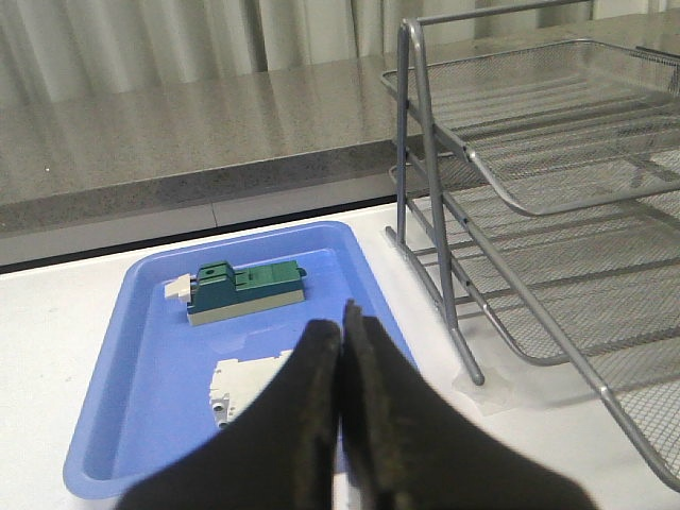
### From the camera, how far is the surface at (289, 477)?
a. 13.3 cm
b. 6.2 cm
b

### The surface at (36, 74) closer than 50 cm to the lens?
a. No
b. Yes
a

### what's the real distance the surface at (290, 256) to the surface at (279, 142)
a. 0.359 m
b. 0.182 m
b

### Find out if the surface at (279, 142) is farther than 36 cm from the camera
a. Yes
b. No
a

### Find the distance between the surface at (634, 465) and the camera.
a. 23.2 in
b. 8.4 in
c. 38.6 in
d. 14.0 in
d

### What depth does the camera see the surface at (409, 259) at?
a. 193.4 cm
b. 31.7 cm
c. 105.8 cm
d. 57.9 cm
d

